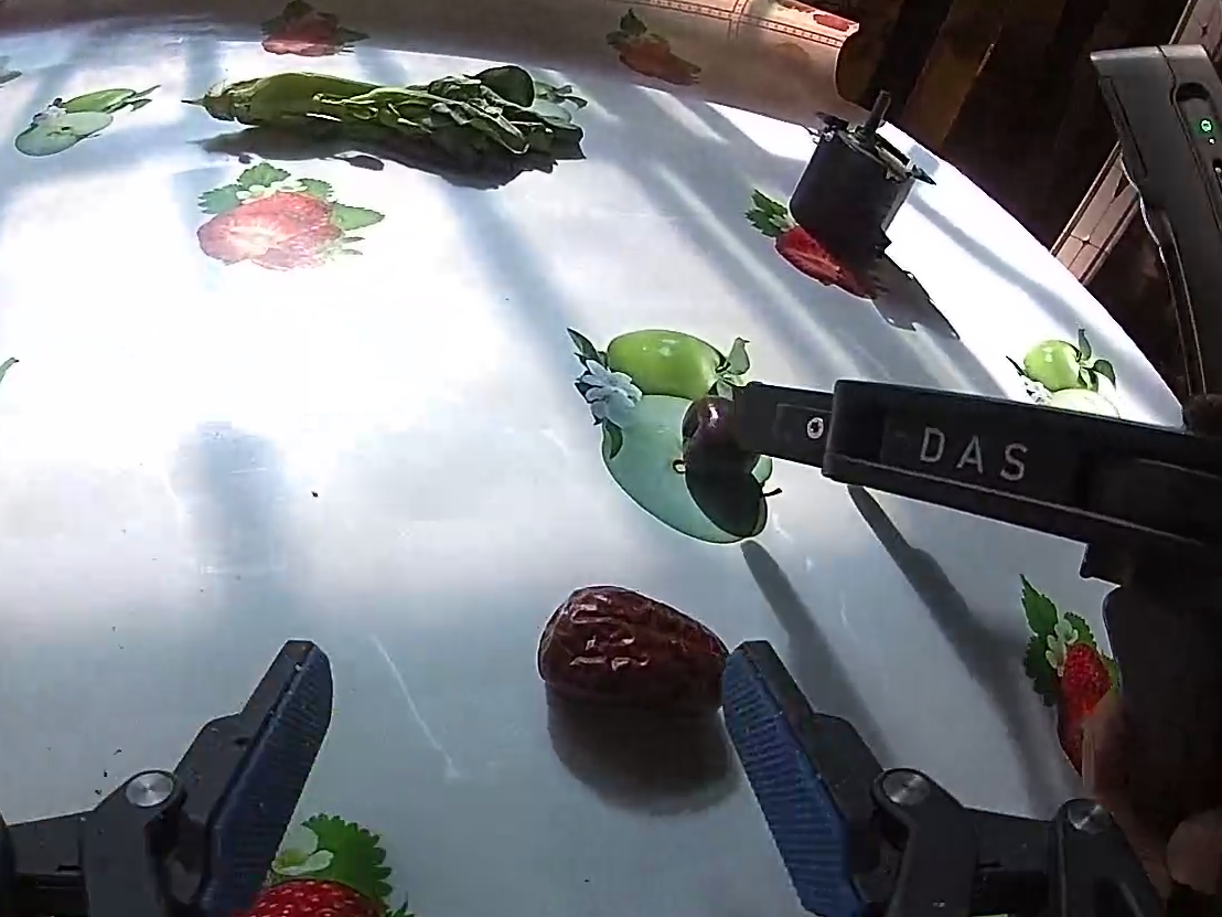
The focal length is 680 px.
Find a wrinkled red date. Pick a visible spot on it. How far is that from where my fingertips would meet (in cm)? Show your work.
Where the fingertips would meet: at (527, 646), depth: about 13.1 cm
Wrinkled red date: at (614, 644), depth: about 13.9 cm
Forward = object depth - fingertip depth = 13.9 - 13.1 = 0.8 cm
Right of the fingertips: about 1.8 cm
Down from the fingertips: about 0.2 cm
Total distance = sqrt(forward^2 + right^2 + down^2) = sqrt(0.8^2 + 1.8^2 + 0.2^2) = 2.0 cm
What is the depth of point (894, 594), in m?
0.19
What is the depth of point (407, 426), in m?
0.19
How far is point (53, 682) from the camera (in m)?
0.12
